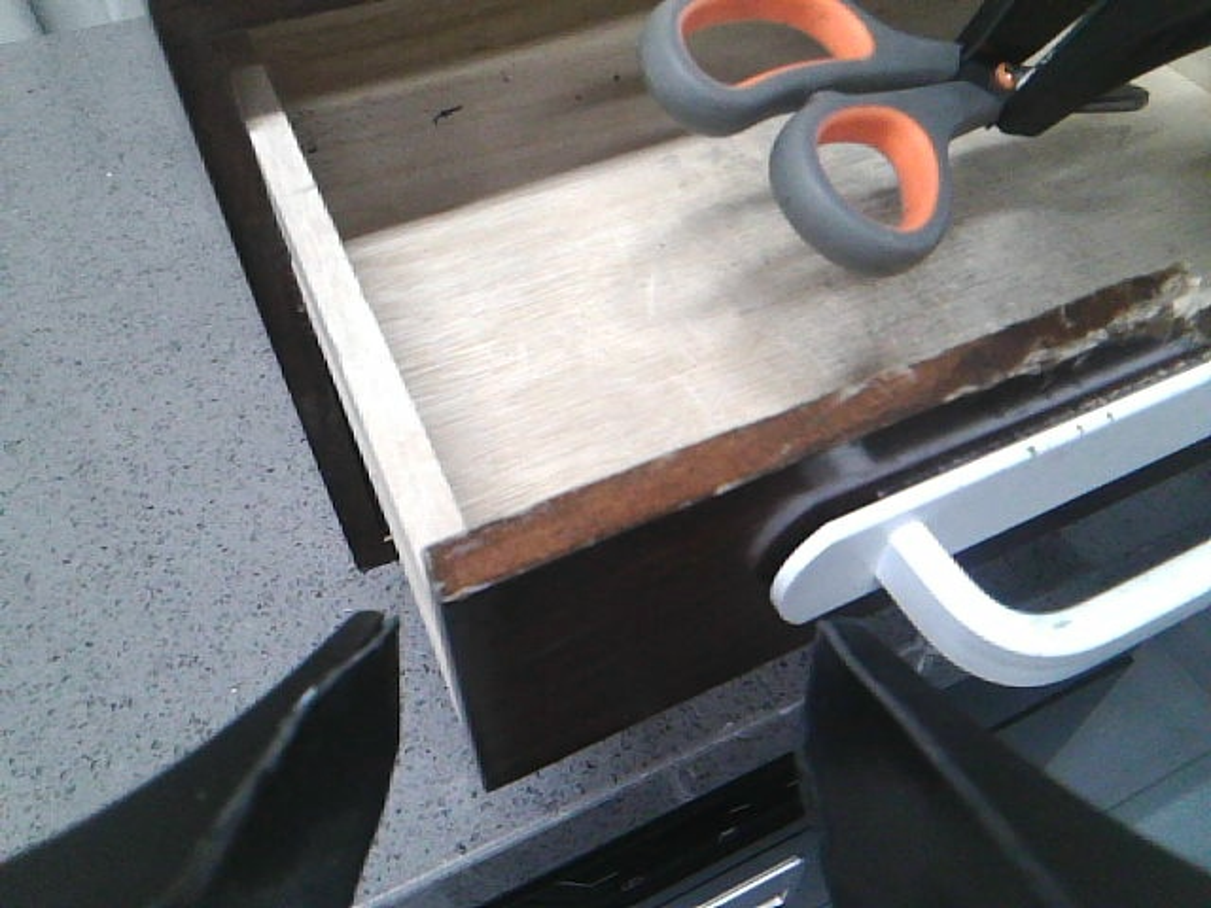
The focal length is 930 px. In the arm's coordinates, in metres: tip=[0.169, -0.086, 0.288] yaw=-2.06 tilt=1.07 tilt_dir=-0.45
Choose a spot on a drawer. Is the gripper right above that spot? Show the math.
Drawer: pixel (595, 360)
Going straight down, the gripper lands at: (614, 870)
Offset right in the image ~ -0.006 m
Offset up in the image ~ 0.127 m
Image right, in the arm's axes = (cos(yaw), sin(yaw)) = (cos(-2.06), sin(-2.06)) = (-0.470, -0.883)
Image up, in the arm's axes = (-sin(yaw), cos(yaw)) = (0.883, -0.470)
Move = offset right * image right + offset up * image up = -0.006 * (-0.470, -0.883) + 0.127 * (0.883, -0.470) = (0.115, -0.054) m
New position = tip + move = (0.169, -0.086) + (0.115, -0.054) = (0.284, -0.140) m
Length of the move = sqrt(0.115**2 + (-0.054)**2) = 0.127 m
Lined up (within 0.02 m)? 0.127 >= 0.02, so no
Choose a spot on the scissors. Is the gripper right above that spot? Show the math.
Scissors: pixel (894, 93)
Going straight down, the gripper lands at: (614, 870)
Offset right in the image ~ 0.068 m
Offset up in the image ~ 0.157 m
Image right, in the arm's axes = (cos(yaw), sin(yaw)) = (cos(-2.06), sin(-2.06)) = (-0.470, -0.883)
Image up, in the arm's axes = (-sin(yaw), cos(yaw)) = (0.883, -0.470)
Move = offset right * image right + offset up * image up = 0.068 * (-0.470, -0.883) + 0.157 * (0.883, -0.470) = (0.107, -0.134) m
New position = tip + move = (0.169, -0.086) + (0.107, -0.134) = (0.276, -0.220) m
Length of the move = sqrt(0.107**2 + (-0.134)**2) = 0.171 m
Lined up (within 0.02 m)? 0.171 >= 0.02, so no
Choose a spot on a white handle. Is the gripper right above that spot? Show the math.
White handle: pixel (1003, 644)
Going straight down, the gripper lands at: (614, 870)
Offset right in the image ~ 0.062 m
Offset up in the image ~ 0.018 m
Image right, in the arm's axes = (cos(yaw), sin(yaw)) = (cos(-2.06), sin(-2.06)) = (-0.470, -0.883)
Image up, in the arm's axes = (-sin(yaw), cos(yaw)) = (0.883, -0.470)
Move = offset right * image right + offset up * image up = 0.062 * (-0.470, -0.883) + 0.018 * (0.883, -0.470) = (-0.013, -0.063) m
New position = tip + move = (0.169, -0.086) + (-0.013, -0.063) = (0.156, -0.149) m
Length of the move = sqrt((-0.013)**2 + (-0.063)**2) = 0.064 m
Lined up (within 0.02 m)? 0.064 >= 0.02, so no
